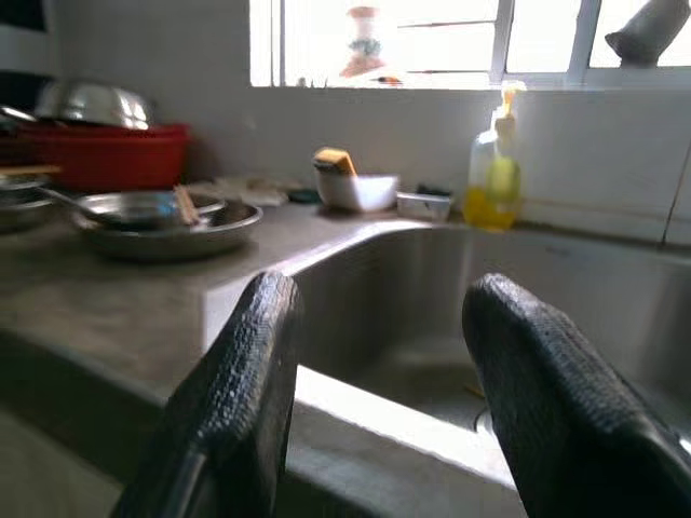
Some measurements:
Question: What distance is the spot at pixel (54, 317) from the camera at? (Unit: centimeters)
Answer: Around 28.8 cm.

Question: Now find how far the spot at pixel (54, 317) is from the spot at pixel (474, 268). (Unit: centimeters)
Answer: Around 49.4 cm.

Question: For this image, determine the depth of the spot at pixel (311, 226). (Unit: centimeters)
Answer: 57.5 cm from the camera.

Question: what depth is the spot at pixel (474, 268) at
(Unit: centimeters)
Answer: Somewhere near 61.3 cm.

